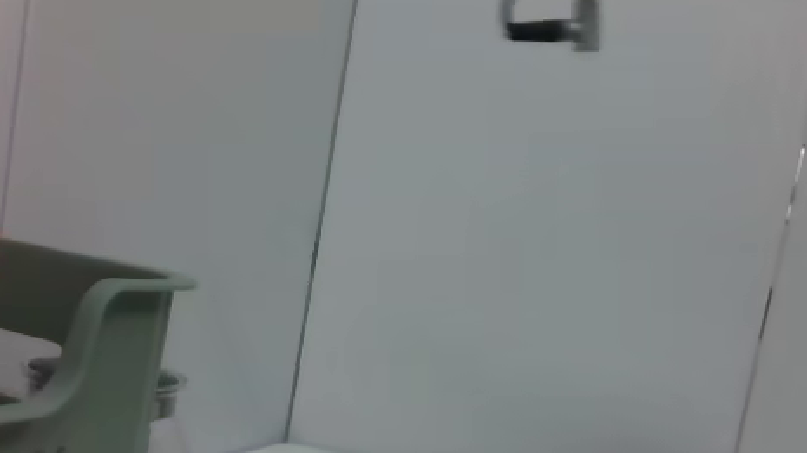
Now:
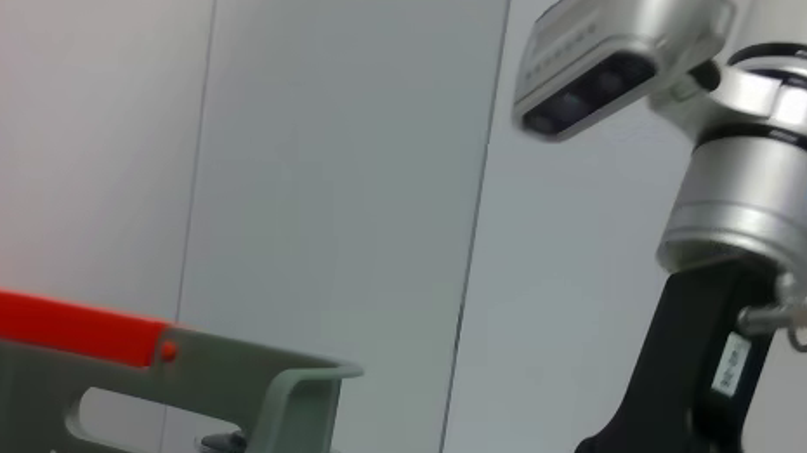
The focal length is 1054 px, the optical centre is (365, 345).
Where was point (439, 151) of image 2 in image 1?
[294, 62]
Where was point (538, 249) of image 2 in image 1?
[396, 169]
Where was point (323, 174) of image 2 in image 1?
[167, 78]
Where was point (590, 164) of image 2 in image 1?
[449, 81]
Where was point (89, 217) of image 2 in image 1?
out of view
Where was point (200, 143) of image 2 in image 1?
[24, 34]
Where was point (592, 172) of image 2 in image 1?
[451, 91]
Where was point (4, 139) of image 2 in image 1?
out of view
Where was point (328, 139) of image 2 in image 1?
[172, 40]
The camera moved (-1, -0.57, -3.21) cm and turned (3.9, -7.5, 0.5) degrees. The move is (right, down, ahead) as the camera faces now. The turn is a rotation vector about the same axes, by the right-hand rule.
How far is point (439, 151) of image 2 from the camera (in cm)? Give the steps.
Same point in image 1: (294, 62)
Lens distortion: small
Without the rotation = (294, 62) rotated by (-3.9, 7.5, -0.5) degrees = (430, 138)
Disparity in y = 138 − 151 = -13 px
Pixels from centre = 138 − 345 = -207 px
Depth = (focal length × move down − pixels from centre × move ahead) ÷ disparity = (1054 × (-0.57) − (-207) × (-3.21)) ÷ (-13) = (-600.78 − 664.47) ÷ (-13) = -1265.25 ÷ (-13) = 97.3 cm
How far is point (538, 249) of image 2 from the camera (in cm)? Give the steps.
Same point in image 1: (396, 169)
Lens distortion: small
Without the rotation = (396, 169) rotated by (-3.9, 7.5, -0.5) degrees = (533, 240)
Disparity in y = 240 − 249 = -9 px, too small to triangulate
Estimated depth ≈ 99.9 cm
